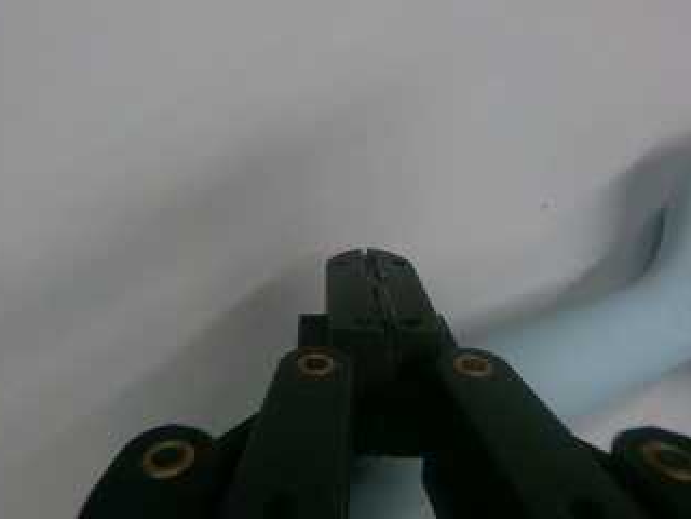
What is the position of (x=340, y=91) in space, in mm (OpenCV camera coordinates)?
(-2, -53, 148)

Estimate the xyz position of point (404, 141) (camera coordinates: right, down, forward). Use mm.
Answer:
(18, -36, 143)

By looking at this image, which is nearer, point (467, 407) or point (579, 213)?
point (467, 407)

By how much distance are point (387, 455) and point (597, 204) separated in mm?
100

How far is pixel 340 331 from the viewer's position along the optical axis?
0.258ft

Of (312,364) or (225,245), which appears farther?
(225,245)

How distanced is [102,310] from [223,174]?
5.0 centimetres

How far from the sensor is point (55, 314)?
0.394 ft

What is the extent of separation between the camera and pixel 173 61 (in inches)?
5.84

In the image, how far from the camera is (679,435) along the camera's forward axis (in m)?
0.06

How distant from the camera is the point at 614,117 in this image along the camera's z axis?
0.15 metres

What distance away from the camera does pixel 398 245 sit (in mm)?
132

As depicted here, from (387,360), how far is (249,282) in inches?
2.31

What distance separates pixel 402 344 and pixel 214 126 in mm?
97

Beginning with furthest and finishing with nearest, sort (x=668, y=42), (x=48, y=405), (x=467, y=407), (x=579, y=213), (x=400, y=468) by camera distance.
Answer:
(x=668, y=42) → (x=579, y=213) → (x=48, y=405) → (x=400, y=468) → (x=467, y=407)

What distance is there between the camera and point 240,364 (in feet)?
0.39

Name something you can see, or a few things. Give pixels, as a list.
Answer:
- brush handle [612,342]

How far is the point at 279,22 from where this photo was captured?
15.6 cm
